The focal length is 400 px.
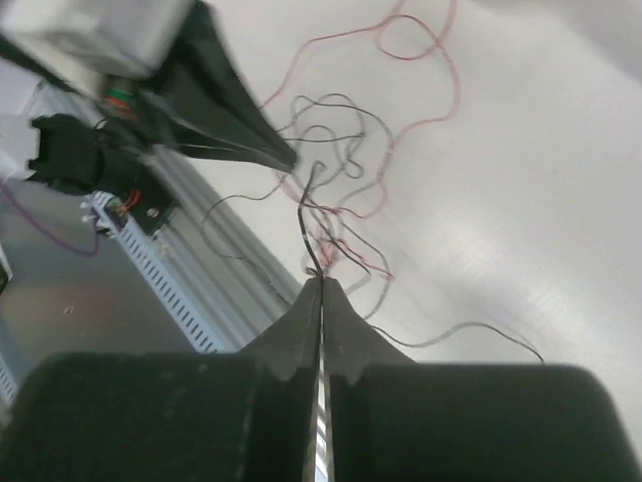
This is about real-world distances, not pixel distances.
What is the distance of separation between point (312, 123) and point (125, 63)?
1.033 ft

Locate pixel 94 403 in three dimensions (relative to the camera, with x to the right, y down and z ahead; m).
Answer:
(-0.018, 0.013, 0.032)

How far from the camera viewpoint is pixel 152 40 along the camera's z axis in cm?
17.5

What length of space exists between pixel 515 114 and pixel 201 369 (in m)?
0.424

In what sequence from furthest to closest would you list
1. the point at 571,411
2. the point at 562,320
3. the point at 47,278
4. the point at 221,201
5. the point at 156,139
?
the point at 47,278
the point at 221,201
the point at 562,320
the point at 156,139
the point at 571,411

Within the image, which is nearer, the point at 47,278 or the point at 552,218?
the point at 552,218

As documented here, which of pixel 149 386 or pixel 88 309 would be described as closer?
pixel 149 386

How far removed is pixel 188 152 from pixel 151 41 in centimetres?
9.5

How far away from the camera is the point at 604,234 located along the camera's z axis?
34.6cm

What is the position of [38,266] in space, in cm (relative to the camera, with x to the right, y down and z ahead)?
(-48.0, 4.3, 67.5)

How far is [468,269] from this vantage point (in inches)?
15.35

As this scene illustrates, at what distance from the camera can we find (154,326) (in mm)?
553

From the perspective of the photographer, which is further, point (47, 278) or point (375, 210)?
point (47, 278)

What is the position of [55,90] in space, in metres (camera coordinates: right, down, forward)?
(-0.459, -0.260, 0.691)

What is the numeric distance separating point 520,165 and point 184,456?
1.352 feet

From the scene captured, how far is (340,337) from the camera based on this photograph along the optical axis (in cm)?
8.9

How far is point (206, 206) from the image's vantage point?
0.531 meters

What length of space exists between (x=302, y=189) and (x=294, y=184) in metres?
0.012

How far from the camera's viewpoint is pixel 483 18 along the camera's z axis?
0.405 metres

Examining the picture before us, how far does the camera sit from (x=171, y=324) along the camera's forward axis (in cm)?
53.9

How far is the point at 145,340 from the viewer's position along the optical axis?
0.558 metres

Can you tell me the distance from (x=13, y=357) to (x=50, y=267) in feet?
0.576

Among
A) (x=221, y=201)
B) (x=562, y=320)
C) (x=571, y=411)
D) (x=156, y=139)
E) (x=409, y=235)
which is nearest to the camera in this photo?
(x=571, y=411)
